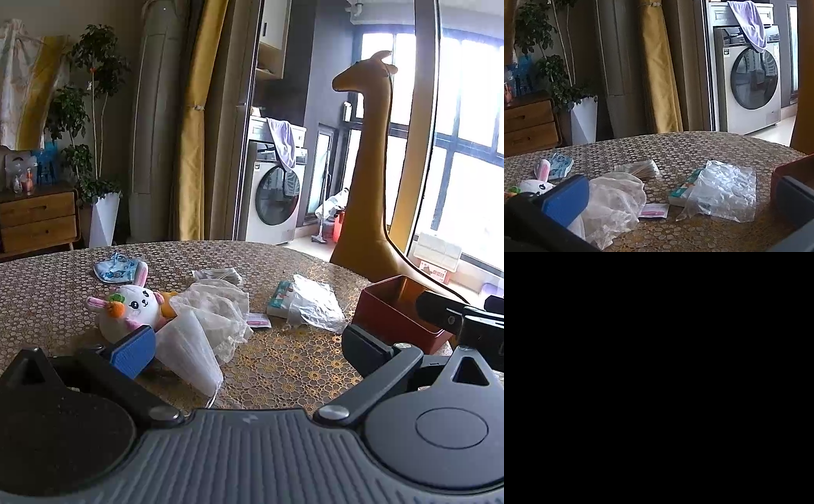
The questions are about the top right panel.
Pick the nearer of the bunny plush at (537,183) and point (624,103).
the bunny plush at (537,183)

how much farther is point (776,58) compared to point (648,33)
0.39 metres

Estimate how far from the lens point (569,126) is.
1.92 metres

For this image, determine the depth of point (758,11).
2.01 metres

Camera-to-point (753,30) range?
1.95 metres

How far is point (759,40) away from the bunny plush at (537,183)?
1.90 metres

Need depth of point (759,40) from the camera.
1.96 metres

